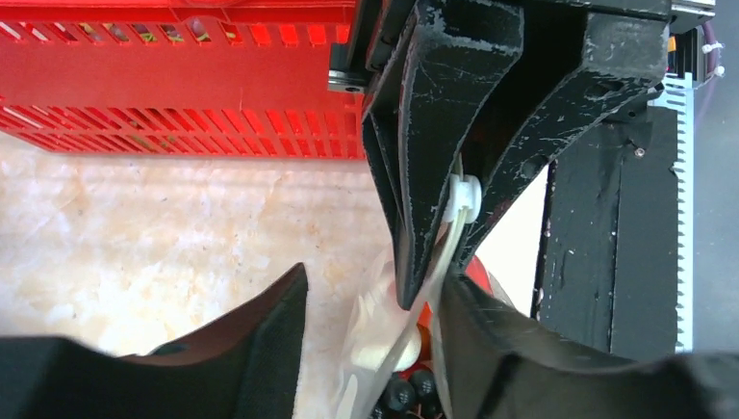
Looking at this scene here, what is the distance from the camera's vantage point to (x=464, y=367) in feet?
0.318

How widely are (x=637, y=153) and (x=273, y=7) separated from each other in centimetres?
36.9

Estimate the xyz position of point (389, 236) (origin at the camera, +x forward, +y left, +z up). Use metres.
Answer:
(0.390, -0.018, -0.025)

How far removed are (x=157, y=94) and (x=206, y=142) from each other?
8.6 centimetres

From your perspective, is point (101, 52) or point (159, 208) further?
point (159, 208)

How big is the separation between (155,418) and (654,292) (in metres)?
0.413

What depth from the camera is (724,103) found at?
415 millimetres

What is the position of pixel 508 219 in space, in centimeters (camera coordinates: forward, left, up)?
(39.0, -13.1, -0.9)

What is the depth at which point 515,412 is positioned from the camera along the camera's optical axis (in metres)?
0.063

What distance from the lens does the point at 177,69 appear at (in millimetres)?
264

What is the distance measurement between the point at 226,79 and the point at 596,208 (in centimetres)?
33.6

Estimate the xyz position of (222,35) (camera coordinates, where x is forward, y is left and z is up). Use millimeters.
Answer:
(225, 79, 94)

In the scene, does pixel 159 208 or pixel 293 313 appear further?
pixel 159 208

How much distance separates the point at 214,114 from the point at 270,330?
10.97 inches

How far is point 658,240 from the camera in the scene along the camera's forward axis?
14.56 inches

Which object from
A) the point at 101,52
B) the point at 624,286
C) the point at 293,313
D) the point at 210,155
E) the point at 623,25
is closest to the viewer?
the point at 623,25

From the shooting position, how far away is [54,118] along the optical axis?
13.48 inches

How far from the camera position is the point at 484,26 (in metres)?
0.083

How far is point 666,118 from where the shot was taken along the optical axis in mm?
410

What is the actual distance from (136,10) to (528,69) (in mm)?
185

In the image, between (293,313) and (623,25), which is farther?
(293,313)

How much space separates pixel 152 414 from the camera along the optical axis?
0.157 ft

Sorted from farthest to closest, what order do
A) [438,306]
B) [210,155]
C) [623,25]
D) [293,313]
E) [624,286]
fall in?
[210,155] → [624,286] → [438,306] → [293,313] → [623,25]
